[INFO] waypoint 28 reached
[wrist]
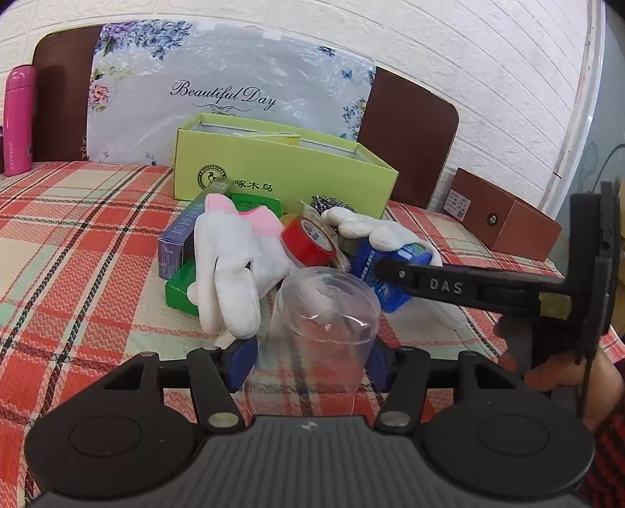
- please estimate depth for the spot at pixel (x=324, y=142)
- 462 millimetres
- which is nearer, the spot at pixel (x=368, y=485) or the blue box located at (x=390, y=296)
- The spot at pixel (x=368, y=485)
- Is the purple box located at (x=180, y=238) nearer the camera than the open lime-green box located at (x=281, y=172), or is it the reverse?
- The purple box
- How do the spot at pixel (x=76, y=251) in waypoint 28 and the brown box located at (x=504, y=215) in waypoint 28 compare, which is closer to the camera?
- The spot at pixel (x=76, y=251) in waypoint 28
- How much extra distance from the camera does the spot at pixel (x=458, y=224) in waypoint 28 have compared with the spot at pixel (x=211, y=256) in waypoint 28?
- 368 millimetres
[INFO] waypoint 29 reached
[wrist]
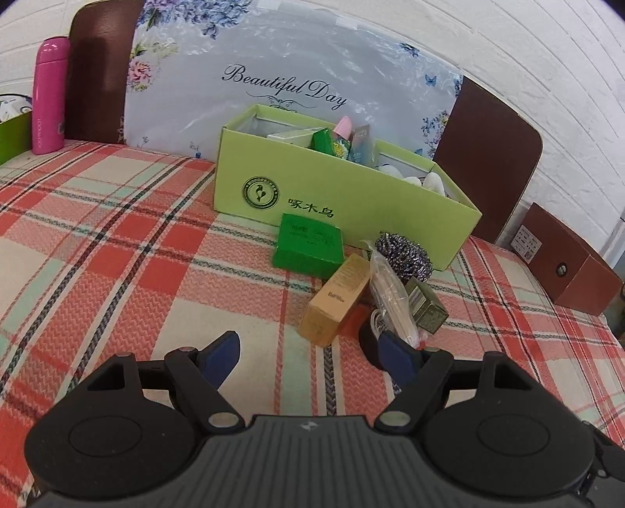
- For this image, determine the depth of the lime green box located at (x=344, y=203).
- 273 millimetres
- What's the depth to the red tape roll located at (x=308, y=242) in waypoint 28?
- 228 millimetres
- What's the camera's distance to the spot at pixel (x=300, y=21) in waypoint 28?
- 358 millimetres
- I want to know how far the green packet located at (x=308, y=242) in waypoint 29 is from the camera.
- 252 millimetres
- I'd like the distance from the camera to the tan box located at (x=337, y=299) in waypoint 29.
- 193 millimetres
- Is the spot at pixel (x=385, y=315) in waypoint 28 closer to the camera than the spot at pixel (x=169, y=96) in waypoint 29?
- Yes
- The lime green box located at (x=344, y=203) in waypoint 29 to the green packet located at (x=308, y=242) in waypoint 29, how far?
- 56 millimetres
